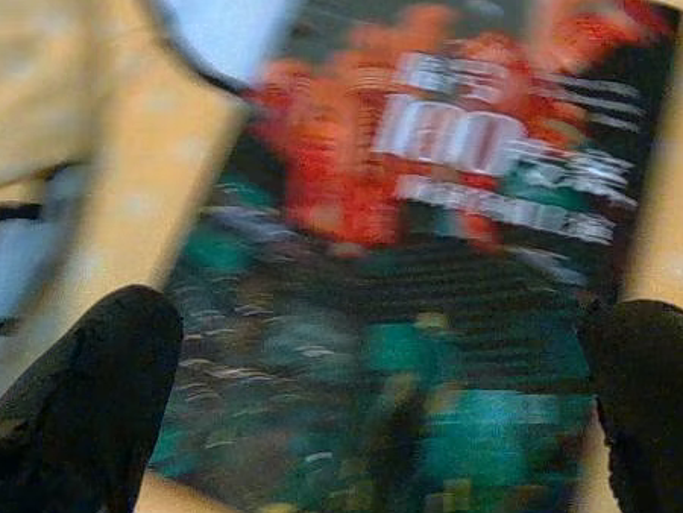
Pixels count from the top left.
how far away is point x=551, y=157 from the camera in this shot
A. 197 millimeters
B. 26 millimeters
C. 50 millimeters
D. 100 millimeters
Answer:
A
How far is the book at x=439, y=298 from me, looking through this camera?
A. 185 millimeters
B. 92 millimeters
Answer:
A
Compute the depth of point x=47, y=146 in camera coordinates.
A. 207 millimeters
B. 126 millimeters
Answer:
A
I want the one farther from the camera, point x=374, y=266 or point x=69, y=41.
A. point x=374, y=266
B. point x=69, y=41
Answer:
B
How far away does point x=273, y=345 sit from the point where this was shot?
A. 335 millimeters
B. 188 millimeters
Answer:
B
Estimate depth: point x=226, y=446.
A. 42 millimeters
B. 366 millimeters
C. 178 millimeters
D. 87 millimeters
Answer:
C
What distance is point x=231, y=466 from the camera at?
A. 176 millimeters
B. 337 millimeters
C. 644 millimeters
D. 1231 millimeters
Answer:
A
